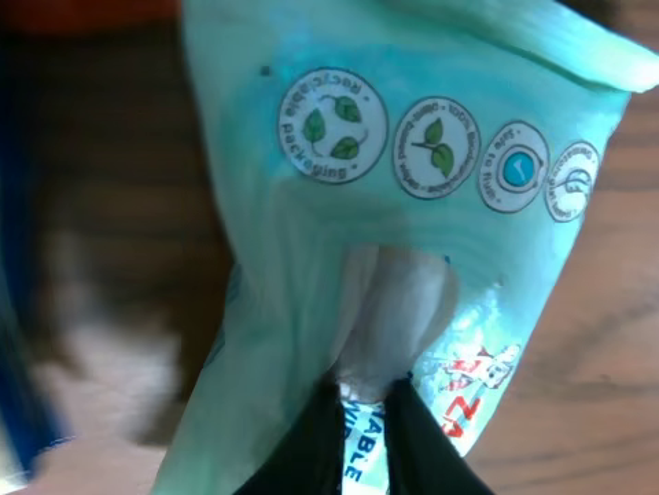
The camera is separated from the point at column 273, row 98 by 77 millimeters.
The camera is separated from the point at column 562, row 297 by 114 millimeters.
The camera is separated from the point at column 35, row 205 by 81 millimeters.
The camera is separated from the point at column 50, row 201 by 81 millimeters.
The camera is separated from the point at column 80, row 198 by 82 millimeters.
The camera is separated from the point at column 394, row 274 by 86 millimeters.
